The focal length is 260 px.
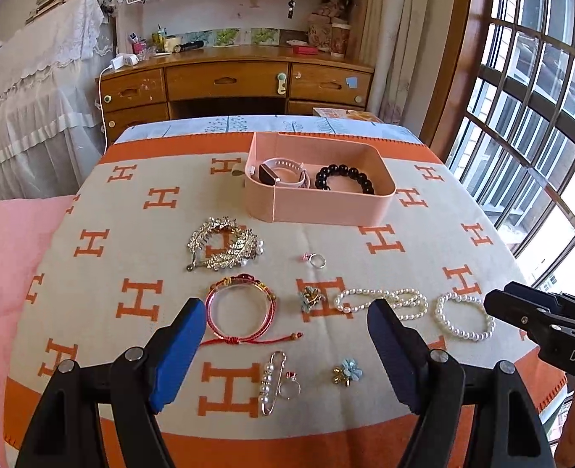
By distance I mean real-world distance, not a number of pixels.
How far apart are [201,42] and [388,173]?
136.8 cm

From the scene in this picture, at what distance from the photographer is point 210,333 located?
19.7 cm

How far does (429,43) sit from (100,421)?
1.22 meters

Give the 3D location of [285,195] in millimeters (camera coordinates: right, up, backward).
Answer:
(-2, 39, -264)

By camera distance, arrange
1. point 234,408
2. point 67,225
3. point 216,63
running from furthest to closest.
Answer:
point 216,63 → point 67,225 → point 234,408

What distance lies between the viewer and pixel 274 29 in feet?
3.59

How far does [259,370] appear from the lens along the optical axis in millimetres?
180

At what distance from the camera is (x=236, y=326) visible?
0.20 m

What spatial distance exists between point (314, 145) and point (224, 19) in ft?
4.24

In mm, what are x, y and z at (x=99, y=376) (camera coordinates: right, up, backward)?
(-63, -48, -59)

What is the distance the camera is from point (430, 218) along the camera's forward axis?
1.049 feet

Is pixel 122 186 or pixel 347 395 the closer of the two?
pixel 347 395

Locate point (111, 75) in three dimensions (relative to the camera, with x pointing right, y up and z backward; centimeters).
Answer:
(-72.1, 65.4, -72.7)

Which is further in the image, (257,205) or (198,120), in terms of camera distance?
(198,120)

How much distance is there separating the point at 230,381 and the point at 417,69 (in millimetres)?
1129

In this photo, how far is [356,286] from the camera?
240 millimetres

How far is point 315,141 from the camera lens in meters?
0.35

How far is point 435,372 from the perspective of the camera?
63 millimetres

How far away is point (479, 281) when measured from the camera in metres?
0.25

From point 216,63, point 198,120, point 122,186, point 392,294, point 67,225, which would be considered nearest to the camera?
point 392,294

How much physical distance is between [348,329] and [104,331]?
221 millimetres

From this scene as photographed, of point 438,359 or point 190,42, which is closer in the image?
point 438,359

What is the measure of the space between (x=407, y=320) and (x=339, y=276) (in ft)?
0.26
